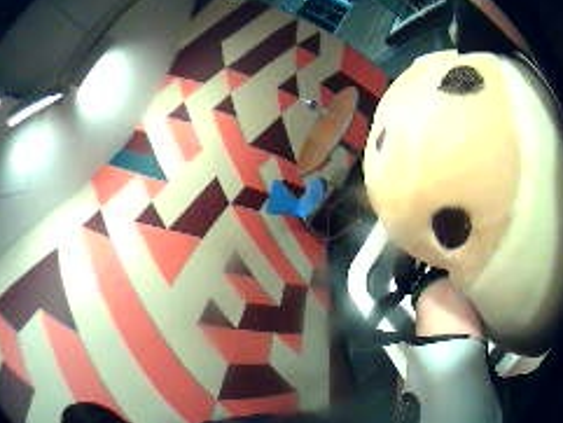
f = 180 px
Q: Looking at this photo, what's the depth of the spot at pixel (274, 314)?
A) 75.8 cm
B) 135.0 cm
A: B
Q: Tell me the distance from the camera to the spot at pixel (230, 321).
A) 111.2 cm
B) 239.7 cm
A: A
Q: Would you say the spot at pixel (178, 232) or the spot at pixel (206, 335) is farther from the camera?
A) the spot at pixel (206, 335)
B) the spot at pixel (178, 232)
A: B
Q: The spot at pixel (225, 365) — depth?
A) 167.6 cm
B) 42.4 cm
C) 333.0 cm
D) 84.3 cm
A: D
Q: The spot at pixel (230, 321) is how far from the spot at pixel (178, 232)?
A) 45.3 cm
B) 24.2 cm
C) 159.1 cm
D) 84.9 cm
A: D
Q: What's the distance to the spot at pixel (167, 288) from the camera position?
A) 187.7 cm
B) 340.2 cm
C) 616.4 cm
D) 103.6 cm
A: D
Q: What distance separates the spot at pixel (260, 169) from the camera?
A) 541.6 cm
B) 346.6 cm
C) 846.4 cm
D) 221.8 cm
A: D
Q: how far is it the spot at pixel (274, 314) to the spot at pixel (206, 335)
A) 58.7 cm
B) 32.8 cm
C) 105.1 cm
A: A
